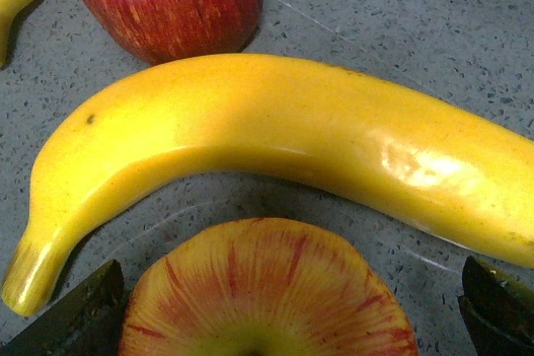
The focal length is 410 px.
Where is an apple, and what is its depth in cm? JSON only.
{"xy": [263, 317], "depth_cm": 7.9}
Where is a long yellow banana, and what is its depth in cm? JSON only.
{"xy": [369, 140], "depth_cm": 11.7}
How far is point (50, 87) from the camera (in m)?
0.182
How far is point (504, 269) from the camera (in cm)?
13.4
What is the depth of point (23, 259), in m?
0.136
